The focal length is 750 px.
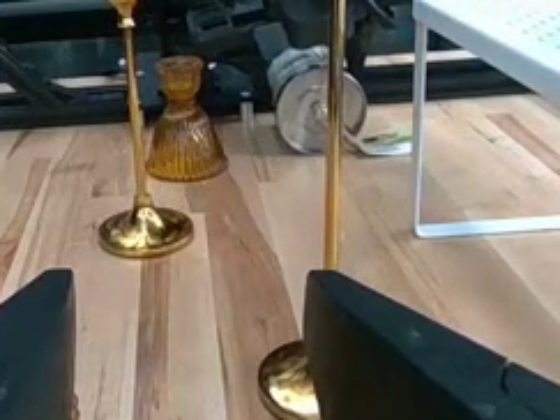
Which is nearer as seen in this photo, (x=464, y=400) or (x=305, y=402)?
(x=464, y=400)

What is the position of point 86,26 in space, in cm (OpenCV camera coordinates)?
(-28.6, -27.2, 107.4)

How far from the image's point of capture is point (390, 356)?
3.29 inches

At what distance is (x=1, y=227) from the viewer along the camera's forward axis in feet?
1.77

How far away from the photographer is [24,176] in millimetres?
626

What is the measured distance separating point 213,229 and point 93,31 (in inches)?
25.66

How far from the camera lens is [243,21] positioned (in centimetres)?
64.6

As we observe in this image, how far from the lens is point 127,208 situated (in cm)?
56.8

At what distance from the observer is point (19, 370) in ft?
0.23

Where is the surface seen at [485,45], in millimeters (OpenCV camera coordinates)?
(94, -78, 375)

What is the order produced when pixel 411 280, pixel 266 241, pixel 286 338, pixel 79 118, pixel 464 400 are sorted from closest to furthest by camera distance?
1. pixel 464 400
2. pixel 286 338
3. pixel 411 280
4. pixel 266 241
5. pixel 79 118

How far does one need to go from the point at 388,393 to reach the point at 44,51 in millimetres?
1091

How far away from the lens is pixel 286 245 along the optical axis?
1.692 feet

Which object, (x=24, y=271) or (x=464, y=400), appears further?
(x=24, y=271)

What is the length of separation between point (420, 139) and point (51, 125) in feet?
1.32

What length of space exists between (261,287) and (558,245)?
0.19 m

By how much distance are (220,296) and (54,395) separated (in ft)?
1.23

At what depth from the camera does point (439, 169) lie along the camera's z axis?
0.63 meters

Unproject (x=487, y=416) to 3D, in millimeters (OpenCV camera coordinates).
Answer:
(17, 18, 70)

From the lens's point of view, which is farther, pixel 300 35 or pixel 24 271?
pixel 300 35

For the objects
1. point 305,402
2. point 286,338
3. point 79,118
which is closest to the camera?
point 305,402

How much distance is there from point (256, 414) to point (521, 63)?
0.20 meters

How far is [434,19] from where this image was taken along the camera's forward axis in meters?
0.44
